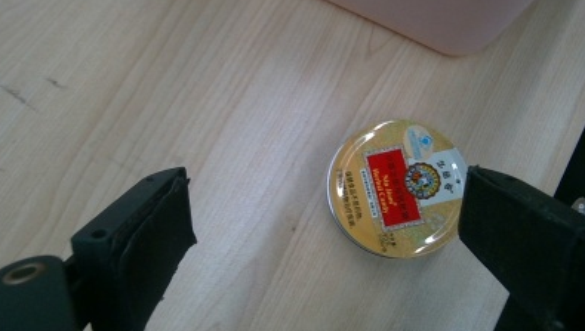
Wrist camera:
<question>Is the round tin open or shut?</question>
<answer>The round tin is shut.</answer>
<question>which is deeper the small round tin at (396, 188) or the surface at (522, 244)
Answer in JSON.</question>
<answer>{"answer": "small round tin at (396, 188)"}</answer>
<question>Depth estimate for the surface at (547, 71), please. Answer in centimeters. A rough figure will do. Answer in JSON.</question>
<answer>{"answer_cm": 19}</answer>
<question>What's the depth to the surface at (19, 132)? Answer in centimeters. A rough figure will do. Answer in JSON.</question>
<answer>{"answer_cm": 20}</answer>
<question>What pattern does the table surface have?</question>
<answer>The table has a light wood grain pattern.</answer>
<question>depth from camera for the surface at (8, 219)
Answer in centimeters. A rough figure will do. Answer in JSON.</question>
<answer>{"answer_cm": 20}</answer>
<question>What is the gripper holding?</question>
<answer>Nothing</answer>
